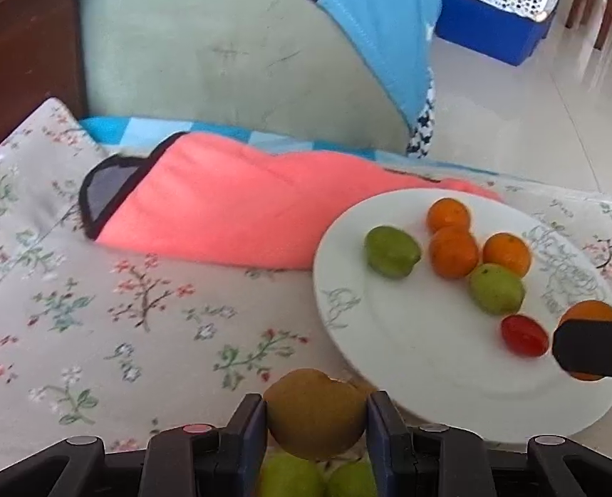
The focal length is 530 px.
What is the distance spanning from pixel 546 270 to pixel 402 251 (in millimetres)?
115

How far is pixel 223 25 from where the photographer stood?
426mm

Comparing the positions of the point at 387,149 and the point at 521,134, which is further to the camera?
the point at 521,134

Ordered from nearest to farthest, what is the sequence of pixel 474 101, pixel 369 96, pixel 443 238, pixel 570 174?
1. pixel 443 238
2. pixel 369 96
3. pixel 570 174
4. pixel 474 101

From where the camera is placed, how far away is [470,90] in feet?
4.74

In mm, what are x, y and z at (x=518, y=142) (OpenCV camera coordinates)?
(526, -270, 1235)

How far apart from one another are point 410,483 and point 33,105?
1.363 ft

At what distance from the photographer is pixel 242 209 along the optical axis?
1.099 feet

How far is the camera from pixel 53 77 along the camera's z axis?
410 mm

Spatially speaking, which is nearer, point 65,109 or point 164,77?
point 65,109

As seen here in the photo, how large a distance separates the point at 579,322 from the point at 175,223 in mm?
237

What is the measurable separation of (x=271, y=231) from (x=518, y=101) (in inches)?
53.10

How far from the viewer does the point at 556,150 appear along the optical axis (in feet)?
4.04

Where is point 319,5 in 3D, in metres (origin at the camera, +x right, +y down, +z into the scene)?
(0.010, -0.197, 0.399)

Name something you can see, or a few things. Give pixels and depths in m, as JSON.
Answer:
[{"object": "smooth white plate", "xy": [392, 356], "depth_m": 0.270}]

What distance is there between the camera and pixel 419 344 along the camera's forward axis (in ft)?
0.94

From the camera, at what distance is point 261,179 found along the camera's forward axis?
356 millimetres

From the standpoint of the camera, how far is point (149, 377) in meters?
0.26
